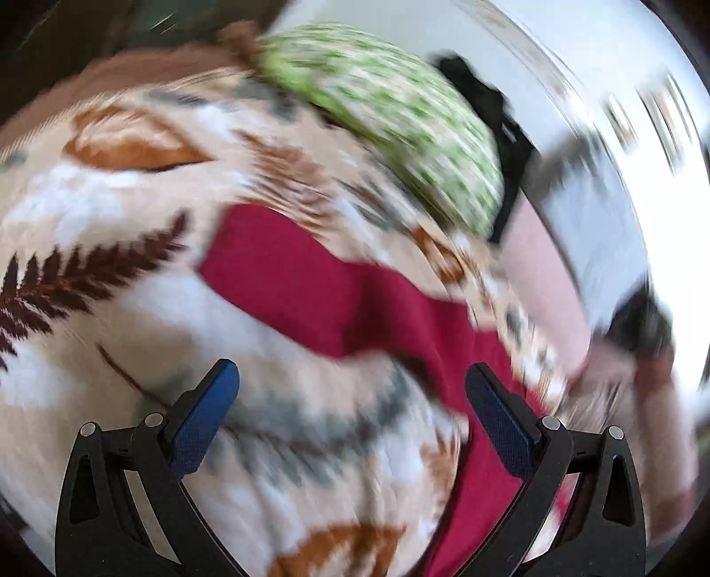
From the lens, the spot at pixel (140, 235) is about 5.2 inches away.
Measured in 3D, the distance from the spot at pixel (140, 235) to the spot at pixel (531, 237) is 29.0 inches.
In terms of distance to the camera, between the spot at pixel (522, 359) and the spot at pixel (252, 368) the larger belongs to the spot at pixel (522, 359).
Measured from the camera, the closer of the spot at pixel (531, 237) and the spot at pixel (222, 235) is the spot at pixel (222, 235).
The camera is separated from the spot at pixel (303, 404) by 6.3 inches.
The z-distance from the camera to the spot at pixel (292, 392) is 6.2 inches.
